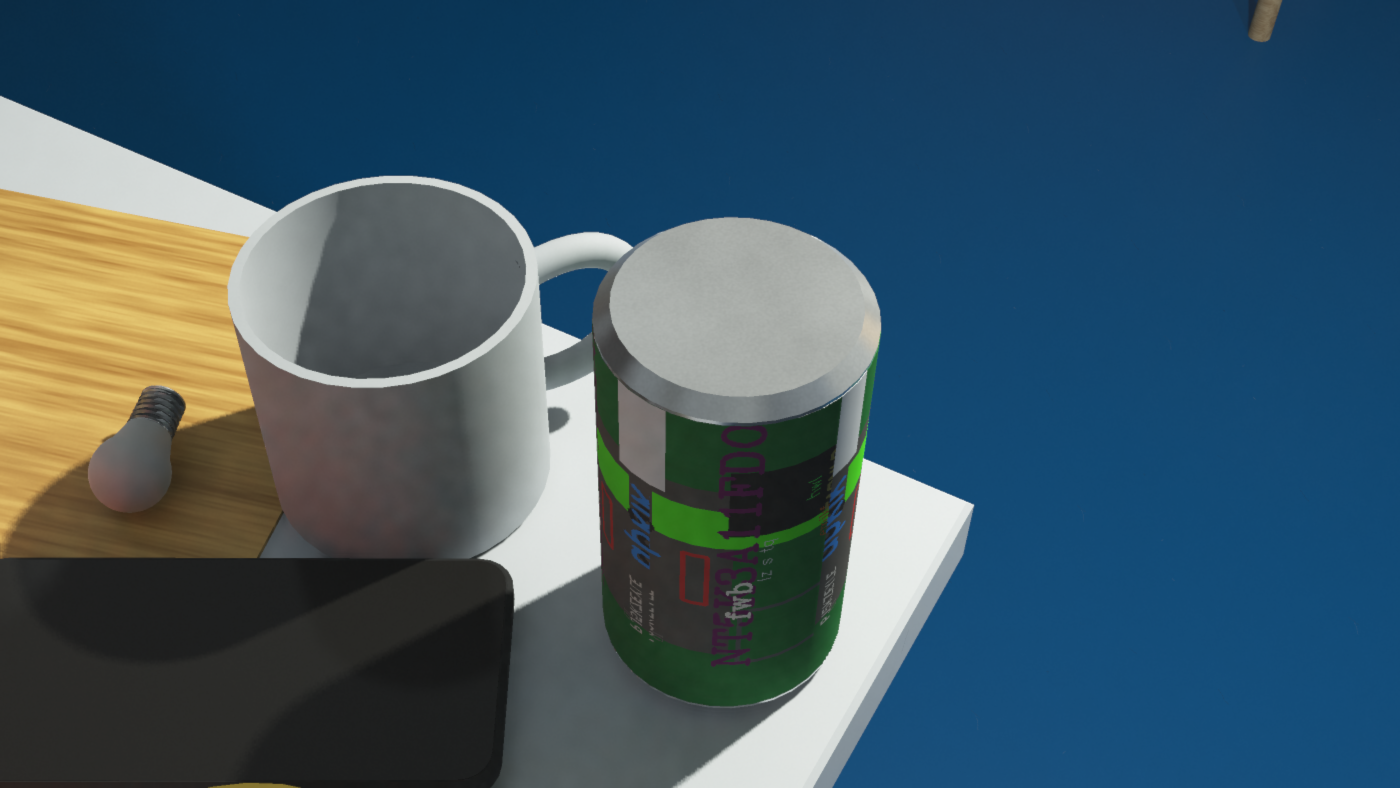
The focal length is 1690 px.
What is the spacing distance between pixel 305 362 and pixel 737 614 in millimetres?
166

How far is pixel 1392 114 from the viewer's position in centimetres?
203.2

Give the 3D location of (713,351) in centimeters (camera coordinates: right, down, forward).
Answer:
(0.3, -0.9, 37.3)

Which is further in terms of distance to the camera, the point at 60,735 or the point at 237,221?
the point at 237,221

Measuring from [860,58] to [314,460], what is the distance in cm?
171.8

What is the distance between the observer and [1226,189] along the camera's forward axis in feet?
6.338

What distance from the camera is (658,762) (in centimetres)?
44.2

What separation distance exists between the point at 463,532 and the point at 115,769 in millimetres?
109

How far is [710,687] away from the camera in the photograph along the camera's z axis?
441mm

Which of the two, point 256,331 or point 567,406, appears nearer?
point 256,331

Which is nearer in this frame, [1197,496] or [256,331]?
[256,331]

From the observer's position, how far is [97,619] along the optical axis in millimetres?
457

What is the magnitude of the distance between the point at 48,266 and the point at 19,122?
0.083 metres

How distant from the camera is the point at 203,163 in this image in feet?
6.321

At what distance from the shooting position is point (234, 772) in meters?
0.426

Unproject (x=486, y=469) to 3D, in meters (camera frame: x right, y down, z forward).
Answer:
(-0.058, 0.021, 0.462)

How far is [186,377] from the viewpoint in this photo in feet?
1.734
